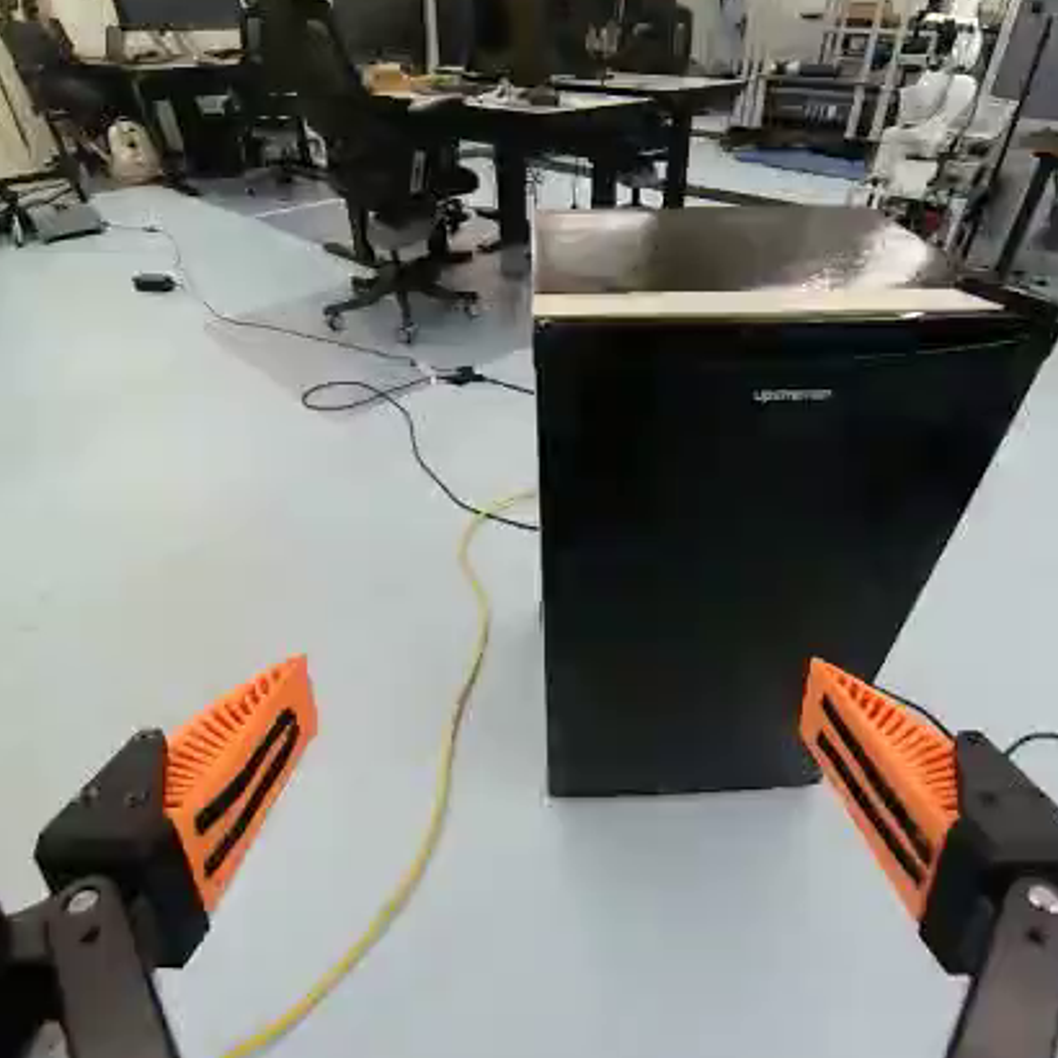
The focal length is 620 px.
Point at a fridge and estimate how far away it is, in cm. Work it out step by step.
Location: (780, 522)
Endpoints: (539, 504), (973, 493)
Size in pixels = √((973 − 539)² + (504 − 493)²) = 434 px
Actual size ≈ 45.2 cm
Distance from the camera = focal length × actual size / size in pixels = 620 × 45.2 / 434 = 64.6 cm
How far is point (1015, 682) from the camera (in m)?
1.212
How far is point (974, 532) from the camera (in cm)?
156.3
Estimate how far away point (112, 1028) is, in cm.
8.5
